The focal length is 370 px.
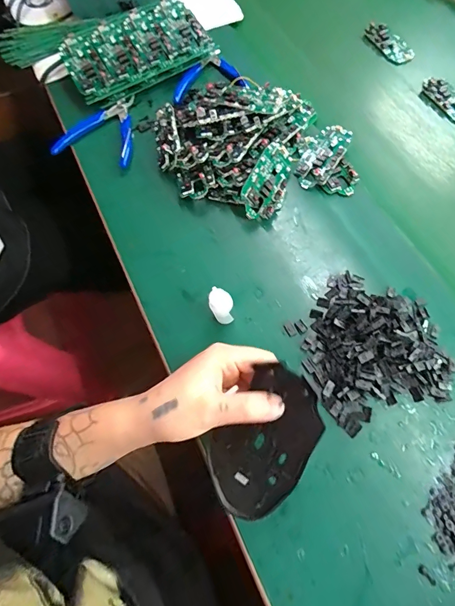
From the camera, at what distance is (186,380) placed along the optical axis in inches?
11.96

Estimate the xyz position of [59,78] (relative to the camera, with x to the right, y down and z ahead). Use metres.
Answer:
(-0.246, -0.337, 0.534)

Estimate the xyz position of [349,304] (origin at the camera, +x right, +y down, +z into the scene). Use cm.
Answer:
(12.8, 0.0, 37.1)

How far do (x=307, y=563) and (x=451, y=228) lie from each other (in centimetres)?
37.0

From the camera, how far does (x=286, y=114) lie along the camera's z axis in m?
0.432

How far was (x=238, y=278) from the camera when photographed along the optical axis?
15.84 inches

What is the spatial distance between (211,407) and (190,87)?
0.445 metres

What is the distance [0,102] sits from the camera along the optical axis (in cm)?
82.2

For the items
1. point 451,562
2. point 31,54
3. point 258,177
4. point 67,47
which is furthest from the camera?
point 31,54

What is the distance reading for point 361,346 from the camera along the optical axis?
35.1 cm

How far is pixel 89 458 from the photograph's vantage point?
13.29 inches

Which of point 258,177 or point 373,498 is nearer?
point 373,498

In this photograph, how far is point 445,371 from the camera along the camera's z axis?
34.4 centimetres

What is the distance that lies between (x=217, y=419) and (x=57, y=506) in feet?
0.445

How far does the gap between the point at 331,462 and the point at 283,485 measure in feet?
0.230

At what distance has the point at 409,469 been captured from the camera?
0.331m

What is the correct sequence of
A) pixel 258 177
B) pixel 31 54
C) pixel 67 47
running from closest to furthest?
pixel 258 177, pixel 67 47, pixel 31 54

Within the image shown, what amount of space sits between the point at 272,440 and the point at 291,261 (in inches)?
7.38

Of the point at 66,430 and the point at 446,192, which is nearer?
the point at 66,430

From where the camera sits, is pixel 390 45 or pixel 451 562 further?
pixel 390 45

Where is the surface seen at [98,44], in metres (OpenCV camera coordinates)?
(-0.180, -0.366, 0.493)

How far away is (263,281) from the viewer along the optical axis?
39.9cm

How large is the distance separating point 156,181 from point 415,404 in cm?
37.8
